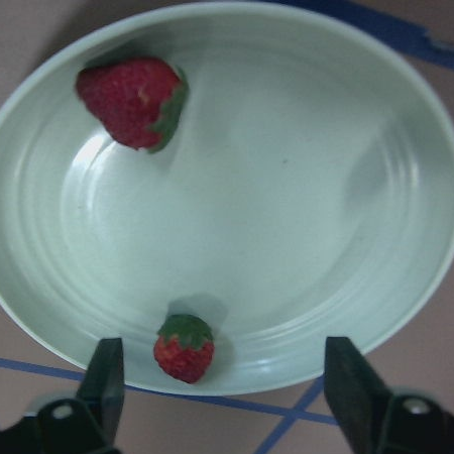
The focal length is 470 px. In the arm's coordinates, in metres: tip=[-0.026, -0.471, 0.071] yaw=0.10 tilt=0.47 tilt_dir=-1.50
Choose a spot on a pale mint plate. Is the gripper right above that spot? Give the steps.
Pale mint plate: at (296, 217)
Where the gripper would land: (219, 230)
Offset right in the image ~ 0.033 m
Offset up in the image ~ 0.007 m
Image right, in the arm's axes = (cos(yaw), sin(yaw)) = (cos(0.10), sin(0.10)) = (0.995, 0.100)
Image up, in the arm's axes = (-sin(yaw), cos(yaw)) = (-0.100, 0.995)
Move = offset right * image right + offset up * image up = 0.033 * (0.995, 0.100) + 0.007 * (-0.100, 0.995) = (0.032, 0.010) m
Goal = tip + move = (-0.026, -0.471) + (0.032, 0.010) = (0.006, -0.461) m
Distance to move = sqrt(0.032**2 + 0.010**2) = 0.034 m
Lined up (within 0.02 m)? 0.034 >= 0.02, so no
